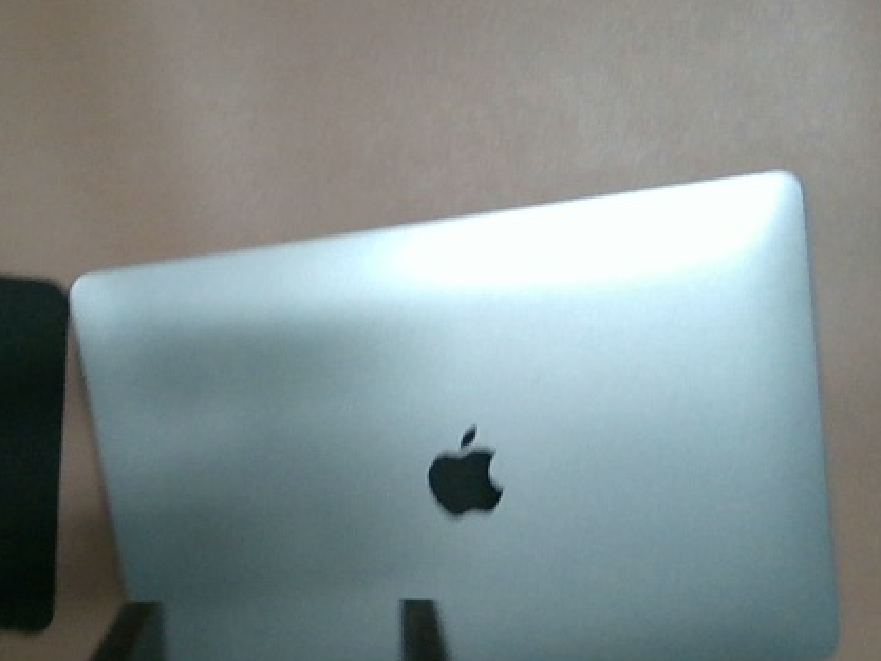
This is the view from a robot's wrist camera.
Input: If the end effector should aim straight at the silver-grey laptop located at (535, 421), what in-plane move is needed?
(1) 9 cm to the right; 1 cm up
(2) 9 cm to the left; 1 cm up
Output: 1
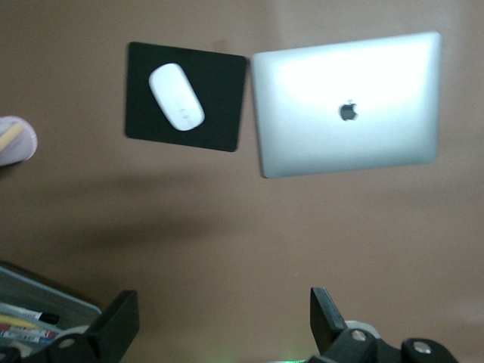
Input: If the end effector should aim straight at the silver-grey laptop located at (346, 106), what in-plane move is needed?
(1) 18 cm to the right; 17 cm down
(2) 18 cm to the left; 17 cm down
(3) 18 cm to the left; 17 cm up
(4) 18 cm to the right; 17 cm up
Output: 4
